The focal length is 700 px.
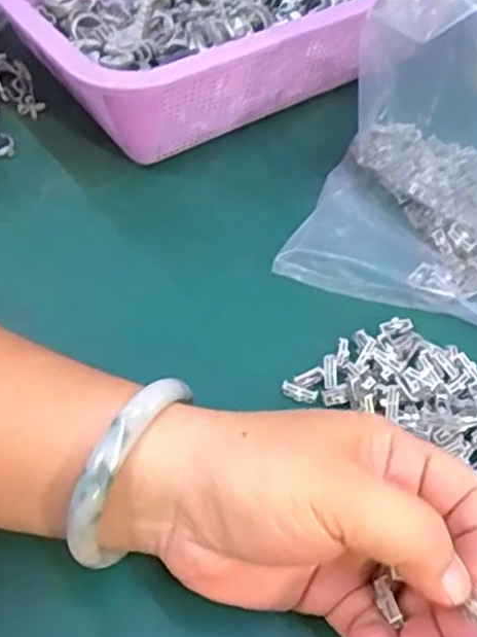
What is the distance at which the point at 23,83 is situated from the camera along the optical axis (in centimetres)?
43.6

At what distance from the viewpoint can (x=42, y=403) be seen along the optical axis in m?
0.239

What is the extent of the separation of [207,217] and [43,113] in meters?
0.136

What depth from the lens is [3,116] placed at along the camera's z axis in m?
0.431

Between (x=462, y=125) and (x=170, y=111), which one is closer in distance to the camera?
(x=170, y=111)

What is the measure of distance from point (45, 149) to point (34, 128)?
22mm

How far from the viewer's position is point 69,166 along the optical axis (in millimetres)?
410

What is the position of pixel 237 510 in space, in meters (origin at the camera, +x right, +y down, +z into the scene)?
(0.000, 0.056, 0.208)

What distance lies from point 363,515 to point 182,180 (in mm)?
253

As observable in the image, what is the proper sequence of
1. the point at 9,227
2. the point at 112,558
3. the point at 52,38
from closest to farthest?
the point at 112,558
the point at 52,38
the point at 9,227

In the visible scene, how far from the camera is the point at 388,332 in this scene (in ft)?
1.109

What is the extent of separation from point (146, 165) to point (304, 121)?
11.0 centimetres

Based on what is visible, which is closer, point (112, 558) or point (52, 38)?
point (112, 558)

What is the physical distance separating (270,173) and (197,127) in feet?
0.163

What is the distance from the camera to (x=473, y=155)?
1.299ft

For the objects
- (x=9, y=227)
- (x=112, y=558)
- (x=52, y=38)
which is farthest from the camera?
(x=9, y=227)

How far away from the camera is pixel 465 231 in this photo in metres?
0.373

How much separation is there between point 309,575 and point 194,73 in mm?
235

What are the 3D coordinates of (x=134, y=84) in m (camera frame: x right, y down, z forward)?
(-0.048, -0.110, 0.328)

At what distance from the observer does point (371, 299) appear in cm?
35.8

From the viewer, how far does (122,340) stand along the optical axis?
339mm

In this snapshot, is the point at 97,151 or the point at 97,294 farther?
the point at 97,151

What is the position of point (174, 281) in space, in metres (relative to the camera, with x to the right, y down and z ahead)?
(-0.032, -0.019, 0.356)
